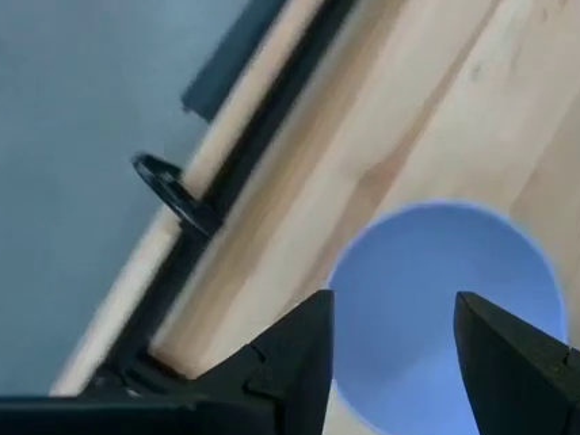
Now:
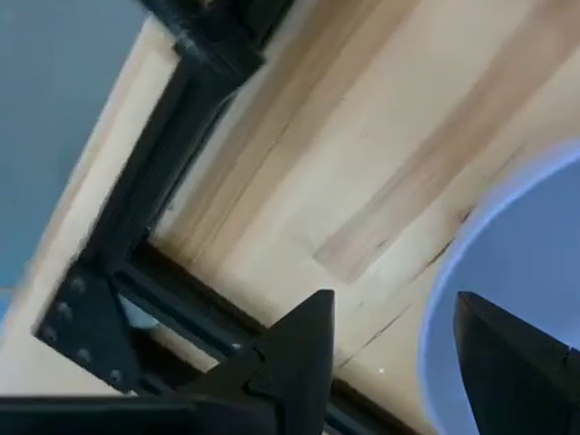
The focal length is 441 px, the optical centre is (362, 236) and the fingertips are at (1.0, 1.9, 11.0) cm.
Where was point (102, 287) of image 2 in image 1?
[117, 382]
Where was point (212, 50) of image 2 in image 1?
[199, 221]
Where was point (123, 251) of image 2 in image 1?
[132, 356]
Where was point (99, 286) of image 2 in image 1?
[115, 381]
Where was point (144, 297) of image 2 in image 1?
[145, 385]
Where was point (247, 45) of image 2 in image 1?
[216, 217]
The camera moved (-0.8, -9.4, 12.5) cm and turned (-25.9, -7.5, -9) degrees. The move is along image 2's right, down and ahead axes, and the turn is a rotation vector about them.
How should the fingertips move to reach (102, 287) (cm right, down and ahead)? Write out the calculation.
In image 1: (117, 382)
Lens distortion: small
With the camera's turn undone = (117, 382) rotated by (25.9, 7.5, 9) degrees = (190, 143)
Shift in y = 143 - 287 = -144 px
Pixels from centre = 143 - 236 = -93 px
Depth = (focal length * move down - pixels from centre * move ahead) / shift = (441 * (-9.4) - (-93) * 12.5) / (-144) = (-4145.4 - (-1162.5)) / (-144) = -2982.9 / (-144) = 20.7 cm
Right of the camera = (x - centre x) * depth / focal length = (102 - 362) * 20.7 / 441 = -12.2 cm
Down from the camera = (y - centre y) * depth / focal length = (287 - 236) * 20.7 / 441 = 2.4 cm
Offset = (right, down, depth) - fingertips = (-12.2, 2.4, 20.7) - (1.0, 1.9, 11.0) = (-13.2, 0.5, 9.7) cm
Between the fingers? no
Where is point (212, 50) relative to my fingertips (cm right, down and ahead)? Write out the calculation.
In image 1: (199, 221)
Lens distortion: small
With the camera's turn undone = (199, 221) rotated by (25.9, 7.5, 9) degrees = (266, -16)
Shift in y = -16 - 50 = -66 px
Pixels from centre = -16 - 236 = -252 px
Depth = (focal length * move down - pixels from centre * move ahead) / shift = (441 * (-9.4) - (-252) * 12.5) / (-66) = (-4145.4 - (-3150)) / (-66) = -995.4 / (-66) = 15.1 cm
Right of the camera = (x - centre x) * depth / focal length = (212 - 362) * 15.1 / 441 = -5.1 cm
Down from the camera = (y - centre y) * depth / focal length = (50 - 236) * 15.1 / 441 = -6.4 cm
Offset = (right, down, depth) - fingertips = (-5.1, -6.4, 15.1) - (1.0, 1.9, 11.0) = (-6.1, -8.3, 4.1) cm
Between the fingers? no
